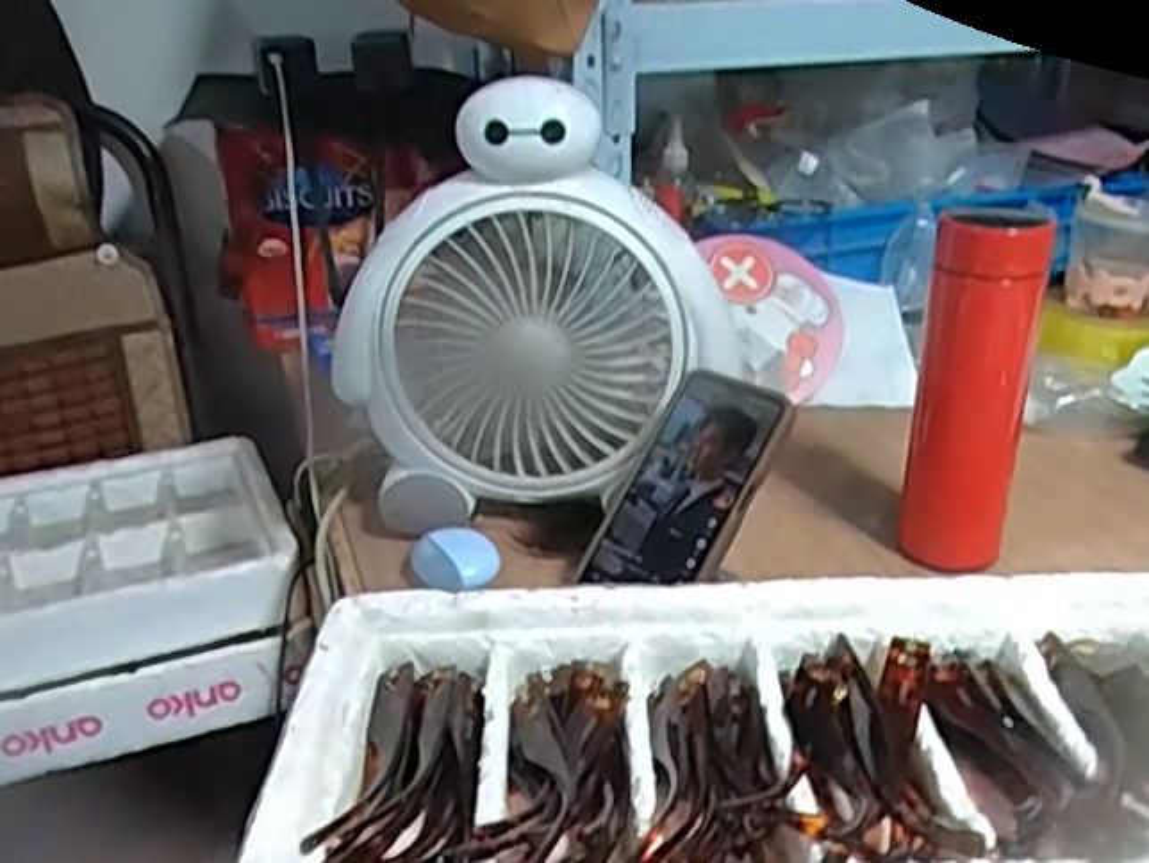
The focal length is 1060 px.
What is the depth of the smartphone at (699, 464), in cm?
62.4
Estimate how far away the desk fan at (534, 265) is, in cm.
69.2
